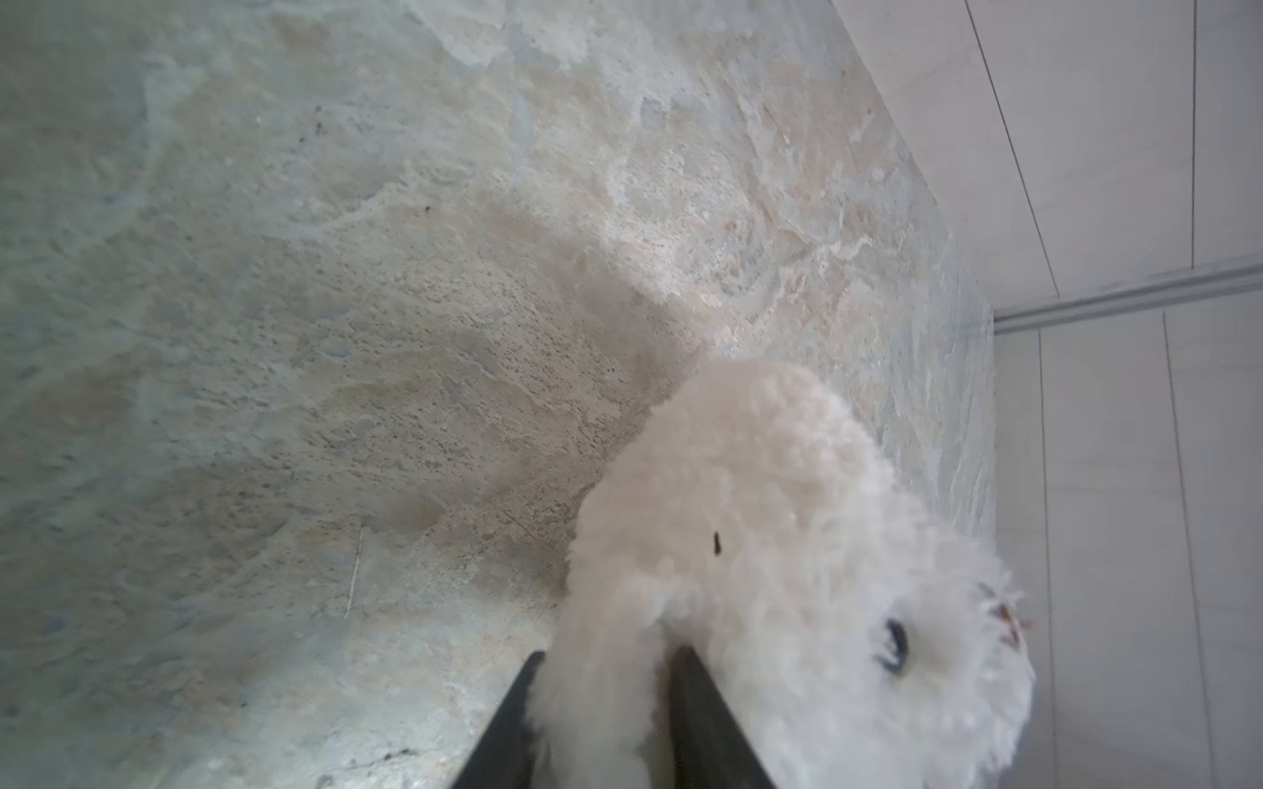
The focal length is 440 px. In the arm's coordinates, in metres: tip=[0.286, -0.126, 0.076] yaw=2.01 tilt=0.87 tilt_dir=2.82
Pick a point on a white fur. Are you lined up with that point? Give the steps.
White fur: pixel (888, 568)
Spot straight below the gripper: (469, 604)
Error right in the image ≈ 0.069 m
Error up in the image ≈ 0.017 m
Image right, in the arm's axes = (cos(yaw), sin(yaw)) = (cos(2.01), sin(2.01)) = (-0.425, 0.905)
Image up, in the arm's axes = (-sin(yaw), cos(yaw)) = (-0.905, -0.425)
Move = error right · image right + error up · image up = 0.069 · (-0.425, 0.905) + 0.017 · (-0.905, -0.425) = (-0.045, 0.055) m
New position = tip + move = (0.286, -0.126) + (-0.045, 0.055) = (0.241, -0.071) m
Distance to move = √((-0.045)² + 0.055²) = 0.071 m
Lined up (within 0.02 m)? 0.071 ≥ 0.02, so no
